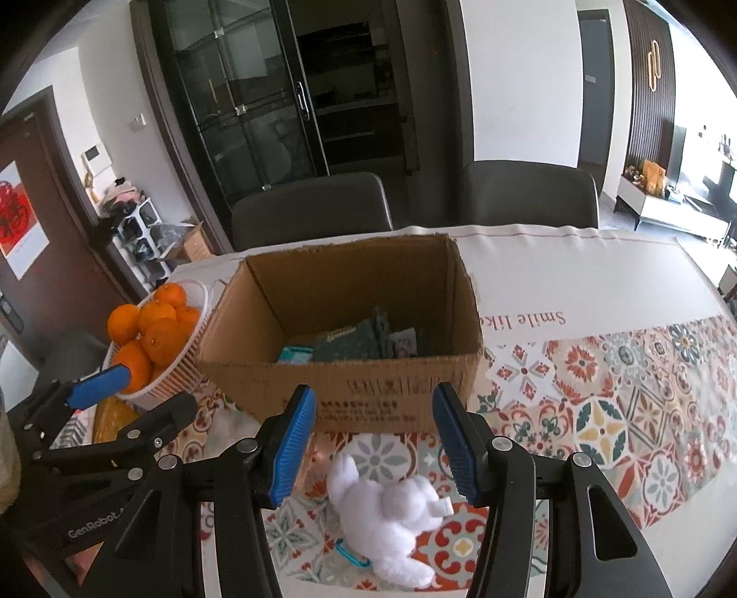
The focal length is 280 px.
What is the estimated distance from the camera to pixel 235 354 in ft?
0.886

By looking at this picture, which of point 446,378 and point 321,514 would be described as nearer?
point 446,378

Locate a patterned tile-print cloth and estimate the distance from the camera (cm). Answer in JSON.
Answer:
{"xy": [599, 414], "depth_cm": 25.0}

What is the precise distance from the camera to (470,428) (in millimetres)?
87

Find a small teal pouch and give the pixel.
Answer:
(295, 355)

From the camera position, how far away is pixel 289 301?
346 mm

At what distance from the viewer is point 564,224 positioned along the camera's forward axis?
530 mm

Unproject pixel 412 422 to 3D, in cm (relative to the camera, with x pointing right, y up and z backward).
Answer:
(3.8, -10.0, -25.5)

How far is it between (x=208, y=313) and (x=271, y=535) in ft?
1.081

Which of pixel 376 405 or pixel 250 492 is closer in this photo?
pixel 250 492

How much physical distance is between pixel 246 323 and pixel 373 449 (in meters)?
0.199

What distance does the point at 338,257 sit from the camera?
29.4 centimetres

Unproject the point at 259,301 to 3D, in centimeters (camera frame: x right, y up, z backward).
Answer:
(-14.0, 1.9, -33.0)

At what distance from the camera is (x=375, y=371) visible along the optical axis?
0.614 feet

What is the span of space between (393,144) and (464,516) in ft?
10.502

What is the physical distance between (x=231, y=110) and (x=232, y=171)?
1.242 feet

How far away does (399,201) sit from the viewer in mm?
2091

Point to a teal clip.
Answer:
[353,554]

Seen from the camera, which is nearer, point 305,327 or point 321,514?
point 321,514

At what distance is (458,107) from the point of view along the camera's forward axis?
97.3 centimetres
